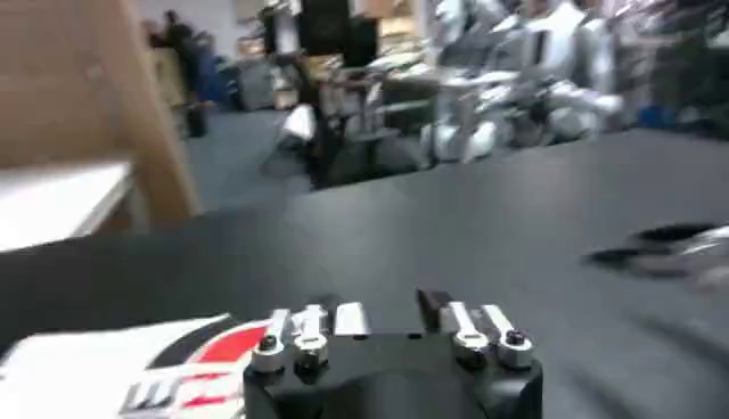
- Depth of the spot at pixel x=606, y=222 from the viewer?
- I'd estimate 47.3 centimetres.
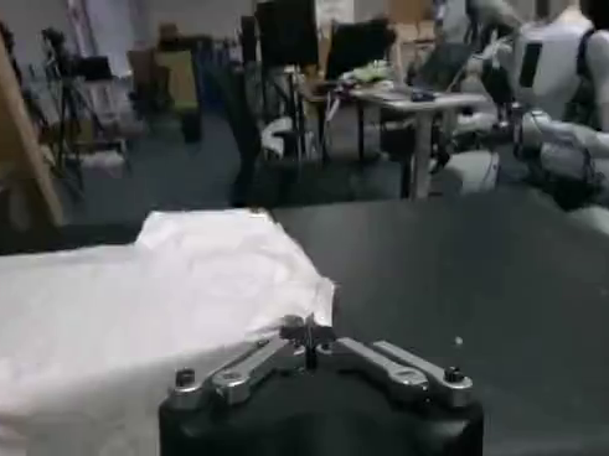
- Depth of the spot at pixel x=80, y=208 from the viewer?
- I'd estimate 316.9 centimetres.
